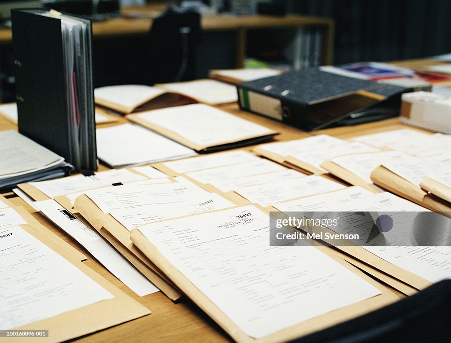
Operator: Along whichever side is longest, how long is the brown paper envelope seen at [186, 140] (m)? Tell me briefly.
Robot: I make the brown paper envelope seen at [186, 140] about 0.33 metres.
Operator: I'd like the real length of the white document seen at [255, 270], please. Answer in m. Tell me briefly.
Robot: About 0.35 metres, I think.
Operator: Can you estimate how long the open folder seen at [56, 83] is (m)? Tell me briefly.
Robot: Around 0.31 metres, longest side.
